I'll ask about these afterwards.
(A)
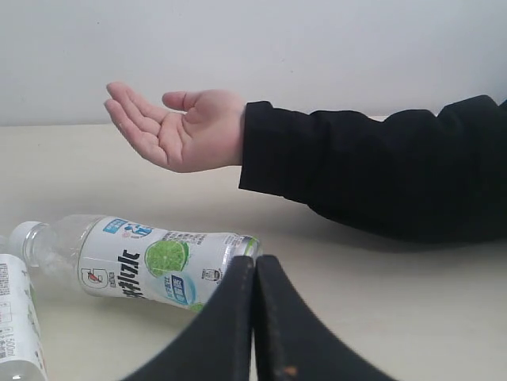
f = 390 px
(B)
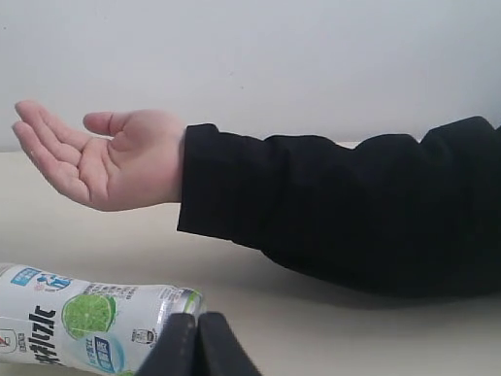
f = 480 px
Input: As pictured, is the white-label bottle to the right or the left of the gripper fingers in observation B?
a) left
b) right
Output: a
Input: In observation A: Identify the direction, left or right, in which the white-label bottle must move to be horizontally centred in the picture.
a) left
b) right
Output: b
